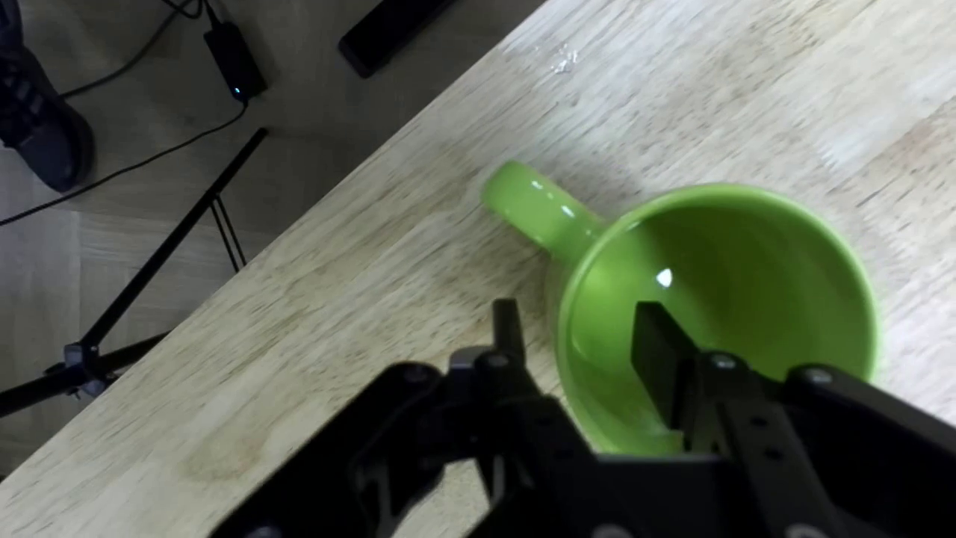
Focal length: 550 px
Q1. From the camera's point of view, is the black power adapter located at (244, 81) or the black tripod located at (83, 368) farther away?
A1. The black power adapter.

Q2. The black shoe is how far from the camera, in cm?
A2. 93.8 cm.

